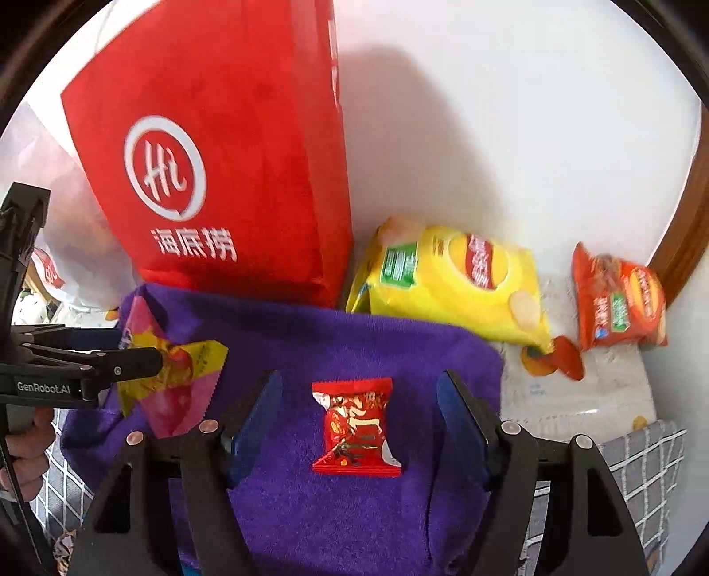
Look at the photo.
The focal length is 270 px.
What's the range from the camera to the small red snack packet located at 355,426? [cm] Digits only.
15.8
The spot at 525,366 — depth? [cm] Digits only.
20.9
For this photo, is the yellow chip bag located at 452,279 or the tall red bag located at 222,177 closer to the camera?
tall red bag
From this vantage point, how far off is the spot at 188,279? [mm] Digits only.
218
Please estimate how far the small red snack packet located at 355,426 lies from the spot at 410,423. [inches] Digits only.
1.6
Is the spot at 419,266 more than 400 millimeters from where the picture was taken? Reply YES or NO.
NO
